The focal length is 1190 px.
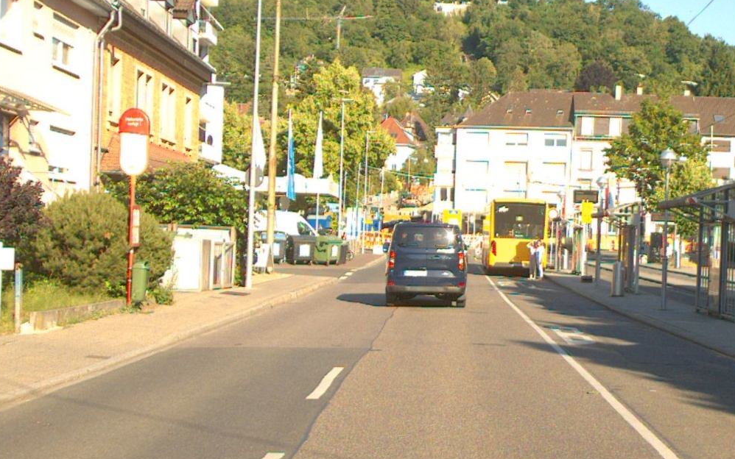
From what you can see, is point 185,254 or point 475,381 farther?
point 185,254

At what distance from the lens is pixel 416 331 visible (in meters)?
20.8

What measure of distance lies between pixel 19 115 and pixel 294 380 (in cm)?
1791

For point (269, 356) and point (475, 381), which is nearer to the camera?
point (475, 381)

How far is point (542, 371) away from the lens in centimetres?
1453

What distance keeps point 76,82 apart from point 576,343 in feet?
63.1

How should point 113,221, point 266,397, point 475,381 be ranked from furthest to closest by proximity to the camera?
1. point 113,221
2. point 475,381
3. point 266,397

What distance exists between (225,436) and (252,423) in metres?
0.74

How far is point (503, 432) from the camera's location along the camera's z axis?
9798mm

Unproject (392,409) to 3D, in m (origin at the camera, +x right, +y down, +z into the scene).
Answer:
(0.23, 1.61, 11.16)

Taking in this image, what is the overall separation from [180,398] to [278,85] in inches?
1382

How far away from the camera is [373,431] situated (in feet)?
32.2

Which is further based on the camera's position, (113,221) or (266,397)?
(113,221)

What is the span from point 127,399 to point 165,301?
13355mm

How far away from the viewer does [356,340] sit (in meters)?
18.9

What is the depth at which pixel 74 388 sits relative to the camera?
13.0m

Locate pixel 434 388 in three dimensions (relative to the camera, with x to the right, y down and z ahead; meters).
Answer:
(0.73, 1.64, 12.85)

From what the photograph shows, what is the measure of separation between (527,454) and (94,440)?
3374 mm

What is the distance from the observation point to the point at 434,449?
355 inches

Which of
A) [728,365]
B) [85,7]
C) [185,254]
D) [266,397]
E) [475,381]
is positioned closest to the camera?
[266,397]

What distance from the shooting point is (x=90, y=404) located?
11.7 meters

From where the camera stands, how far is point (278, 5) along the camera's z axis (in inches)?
1824

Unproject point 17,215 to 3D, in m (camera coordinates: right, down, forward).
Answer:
(-5.60, -0.21, 19.77)
